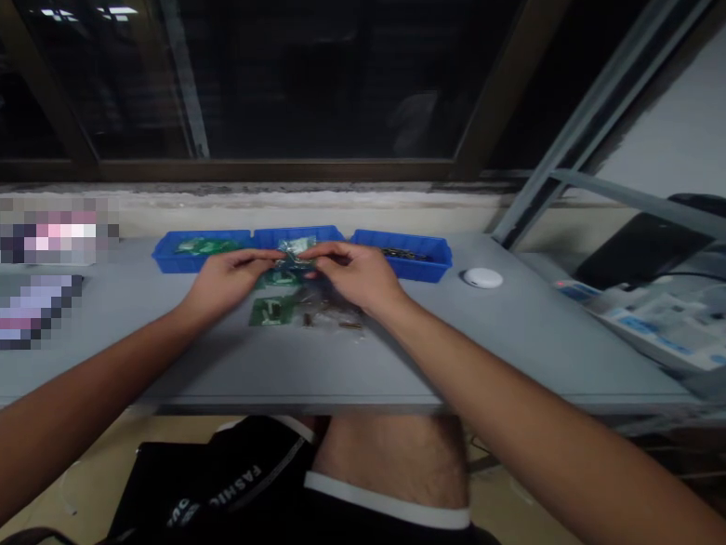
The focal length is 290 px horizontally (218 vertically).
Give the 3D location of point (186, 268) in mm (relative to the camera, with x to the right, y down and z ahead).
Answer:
(-263, -8, 393)

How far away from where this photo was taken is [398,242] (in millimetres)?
535

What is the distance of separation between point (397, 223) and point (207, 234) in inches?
15.10

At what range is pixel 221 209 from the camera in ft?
1.739

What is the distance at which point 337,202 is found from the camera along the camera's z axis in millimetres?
580

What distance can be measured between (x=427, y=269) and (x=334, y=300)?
0.154 meters

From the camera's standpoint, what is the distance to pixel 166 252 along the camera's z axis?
399 millimetres

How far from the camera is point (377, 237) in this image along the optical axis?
52.9cm

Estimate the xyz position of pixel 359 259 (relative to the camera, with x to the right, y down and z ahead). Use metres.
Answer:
(-0.005, -0.021, 0.351)

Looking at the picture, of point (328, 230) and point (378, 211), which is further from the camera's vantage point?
point (378, 211)

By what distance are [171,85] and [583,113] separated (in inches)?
23.98

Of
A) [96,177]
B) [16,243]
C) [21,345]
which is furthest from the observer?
[96,177]

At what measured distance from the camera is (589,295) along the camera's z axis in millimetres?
593

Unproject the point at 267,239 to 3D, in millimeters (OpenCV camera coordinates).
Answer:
(-166, -77, 492)

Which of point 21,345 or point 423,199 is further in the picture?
point 423,199

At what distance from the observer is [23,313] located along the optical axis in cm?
29.1

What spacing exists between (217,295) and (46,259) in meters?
0.370

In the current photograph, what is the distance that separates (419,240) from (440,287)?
0.115 m

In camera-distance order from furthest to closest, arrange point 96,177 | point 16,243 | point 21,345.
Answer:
point 96,177
point 16,243
point 21,345

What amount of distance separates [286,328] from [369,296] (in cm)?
11.9

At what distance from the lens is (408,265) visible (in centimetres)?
46.6

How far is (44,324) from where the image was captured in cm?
31.8

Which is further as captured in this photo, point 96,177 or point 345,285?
point 96,177
